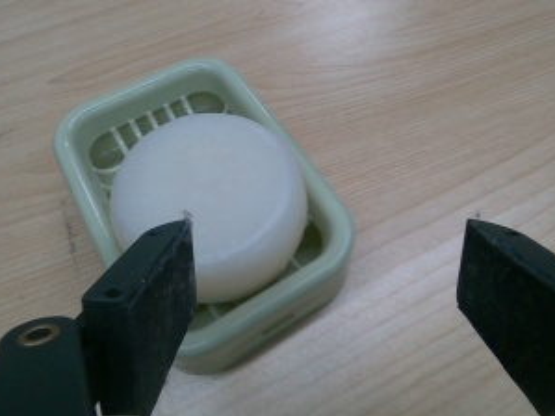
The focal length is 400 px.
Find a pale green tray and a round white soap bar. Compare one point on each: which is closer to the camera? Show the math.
Pale green tray: at (197, 88), depth ≈ 18.7 cm
Round white soap bar: at (208, 171), depth ≈ 13.6 cm
Depths: 13.6 < 18.7
Closer: round white soap bar
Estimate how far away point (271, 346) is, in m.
0.158
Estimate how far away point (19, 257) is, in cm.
17.4
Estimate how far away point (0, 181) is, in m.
0.191
